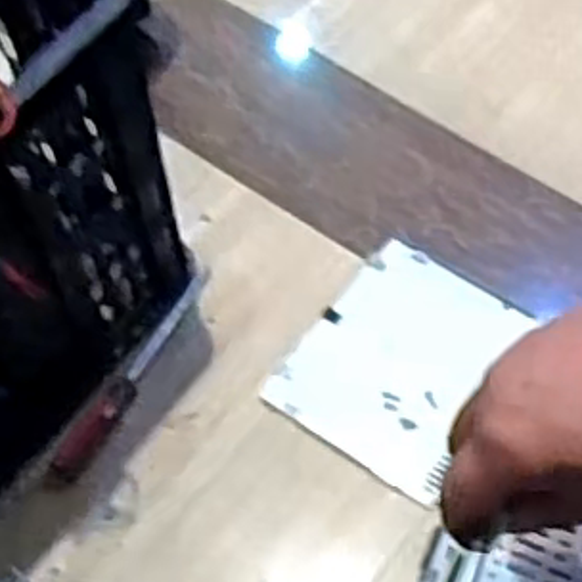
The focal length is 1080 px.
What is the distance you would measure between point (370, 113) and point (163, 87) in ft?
0.60

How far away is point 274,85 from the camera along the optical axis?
3.217ft

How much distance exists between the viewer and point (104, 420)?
811mm

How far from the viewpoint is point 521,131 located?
0.95 m

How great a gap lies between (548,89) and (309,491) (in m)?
0.44

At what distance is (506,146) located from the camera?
938 mm

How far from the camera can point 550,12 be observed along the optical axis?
1.03m

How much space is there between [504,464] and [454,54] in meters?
0.68

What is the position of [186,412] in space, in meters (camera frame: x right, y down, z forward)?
(-0.077, 0.091, 0.813)

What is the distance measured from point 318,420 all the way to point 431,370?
0.311 ft

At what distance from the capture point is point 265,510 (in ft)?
2.52

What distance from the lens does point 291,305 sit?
872 millimetres

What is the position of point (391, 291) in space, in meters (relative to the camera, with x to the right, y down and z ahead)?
(0.080, 0.001, 0.860)

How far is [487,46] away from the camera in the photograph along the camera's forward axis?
0.99 m

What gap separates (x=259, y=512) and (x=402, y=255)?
9.65 inches

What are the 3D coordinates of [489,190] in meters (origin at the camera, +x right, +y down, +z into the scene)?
(0.167, -0.084, 0.913)

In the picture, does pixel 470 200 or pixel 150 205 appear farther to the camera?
pixel 470 200

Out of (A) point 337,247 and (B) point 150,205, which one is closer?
(B) point 150,205

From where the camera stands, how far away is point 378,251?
888mm

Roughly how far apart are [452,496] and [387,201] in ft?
1.78
